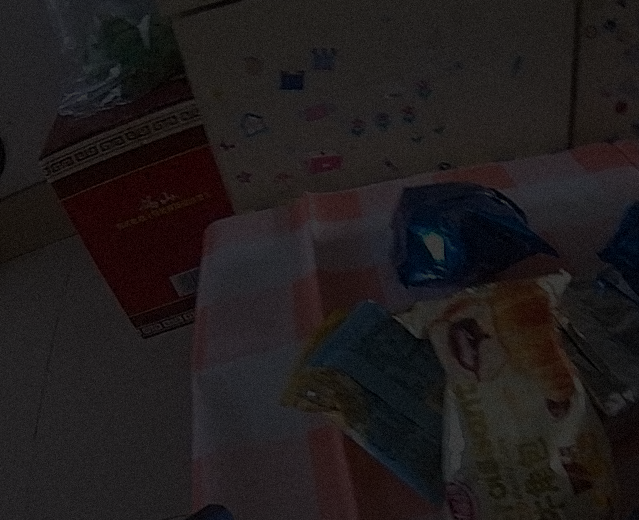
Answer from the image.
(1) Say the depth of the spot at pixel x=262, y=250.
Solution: Approximately 0.402 m
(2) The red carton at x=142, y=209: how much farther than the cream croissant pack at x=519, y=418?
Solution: Approximately 0.442 m
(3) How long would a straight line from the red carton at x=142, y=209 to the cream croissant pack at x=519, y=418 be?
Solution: Approximately 0.534 m
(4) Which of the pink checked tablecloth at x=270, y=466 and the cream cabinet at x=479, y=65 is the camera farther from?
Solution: The cream cabinet
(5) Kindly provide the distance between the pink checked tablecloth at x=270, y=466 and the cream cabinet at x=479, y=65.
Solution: Approximately 0.296 m
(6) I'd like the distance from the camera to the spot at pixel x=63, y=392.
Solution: Approximately 0.740 m
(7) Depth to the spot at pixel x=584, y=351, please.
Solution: Approximately 0.243 m
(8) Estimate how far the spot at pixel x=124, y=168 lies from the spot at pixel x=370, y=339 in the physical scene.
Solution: Approximately 0.443 m
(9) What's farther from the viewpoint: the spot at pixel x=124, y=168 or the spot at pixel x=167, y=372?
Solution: The spot at pixel x=167, y=372
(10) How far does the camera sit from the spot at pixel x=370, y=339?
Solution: Approximately 0.266 m
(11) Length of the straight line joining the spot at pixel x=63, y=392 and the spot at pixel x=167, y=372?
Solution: Approximately 0.161 m
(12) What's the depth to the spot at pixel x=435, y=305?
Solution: Approximately 0.255 m
